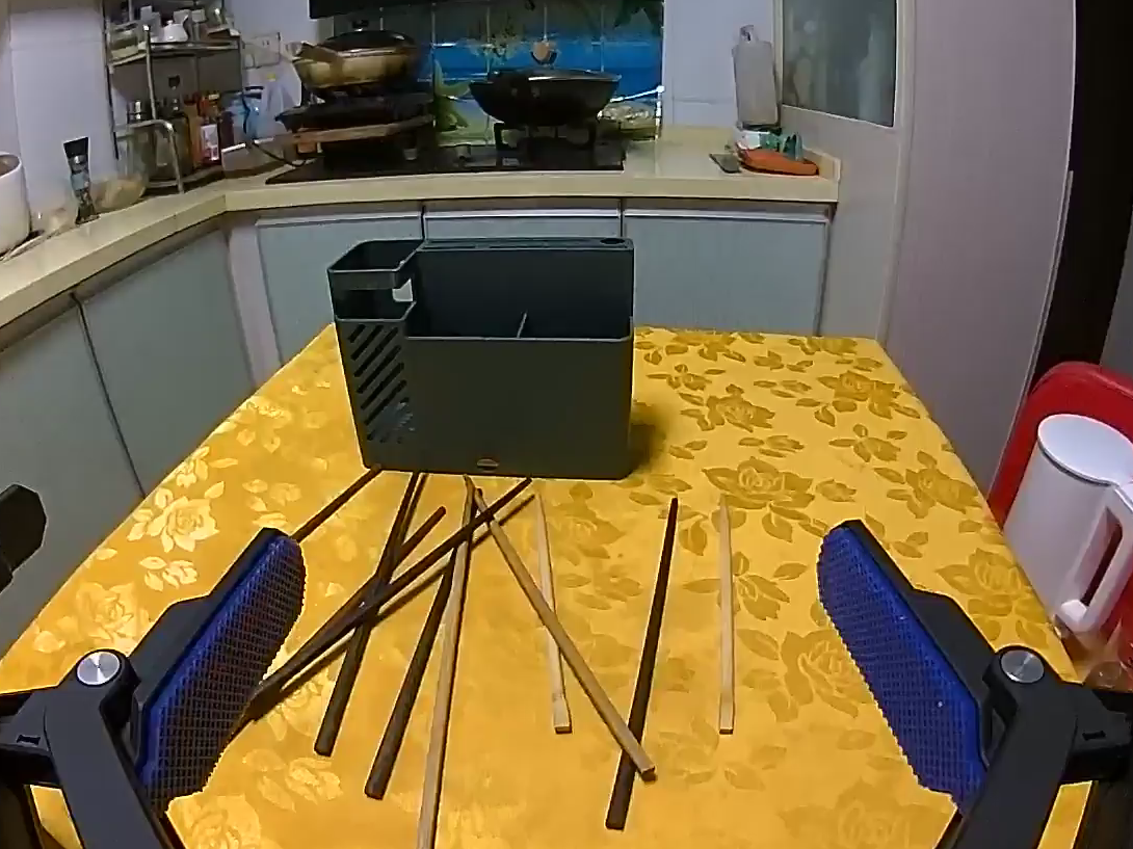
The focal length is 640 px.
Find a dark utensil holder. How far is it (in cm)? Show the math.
Pixel: (482, 356)
Endpoints: (342, 358), (632, 358)
Apparent size = 632 − 342 = 290 px
Actual size ≈ 20.7 cm
Depth = focal length × actual size / apparent size = 640 × 20.7 / 290 = 45.7 cm
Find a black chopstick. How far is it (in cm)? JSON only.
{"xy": [372, 474], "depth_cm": 47.8}
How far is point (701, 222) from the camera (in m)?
1.106
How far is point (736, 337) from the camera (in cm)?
70.3
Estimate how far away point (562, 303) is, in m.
0.460
